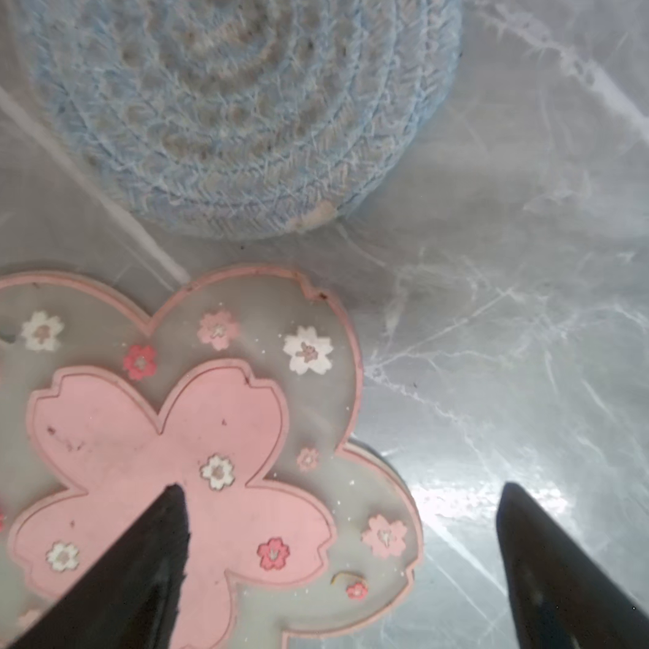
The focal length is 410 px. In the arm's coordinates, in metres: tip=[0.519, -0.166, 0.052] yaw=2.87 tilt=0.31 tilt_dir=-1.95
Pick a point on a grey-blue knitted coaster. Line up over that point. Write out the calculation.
Grey-blue knitted coaster: pixel (242, 49)
Going straight down, the gripper lands at: (336, 432)
Error right in the picture ≈ -0.023 m
Error up in the picture ≈ 0.100 m
Picture right, in the arm's axes = (cos(yaw), sin(yaw)) = (cos(2.87), sin(2.87)) = (-0.963, 0.268)
Picture up, in the arm's axes = (-sin(yaw), cos(yaw)) = (-0.268, -0.963)
Move = error right × picture right + error up × picture up = -0.023 × (-0.963, 0.268) + 0.100 × (-0.268, -0.963) = (-0.005, -0.102) m
Target = tip + move = (0.519, -0.166) + (-0.005, -0.102) = (0.514, -0.268) m
Length of the move = √((-0.005)² + (-0.102)²) = 0.102 m
Lined up already (within 0.02 m)? 0.102 ≥ 0.02, so no
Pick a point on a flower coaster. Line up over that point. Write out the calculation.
Flower coaster: pixel (103, 402)
Going straight down, the gripper lands at: (336, 432)
Error right in the picture ≈ -0.068 m
Error up in the picture ≈ 0.011 m
Picture right, in the arm's axes = (cos(yaw), sin(yaw)) = (cos(2.87), sin(2.87)) = (-0.963, 0.268)
Picture up, in the arm's axes = (-sin(yaw), cos(yaw)) = (-0.268, -0.963)
Move = error right × picture right + error up × picture up = -0.068 × (-0.963, 0.268) + 0.011 × (-0.268, -0.963) = (0.063, -0.029) m
Target = tip + move = (0.519, -0.166) + (0.063, -0.029) = (0.582, -0.195) m
Length of the move = √(0.063² + (-0.029)²) = 0.069 m
Lined up already (within 0.02 m)? 0.069 ≥ 0.02, so no
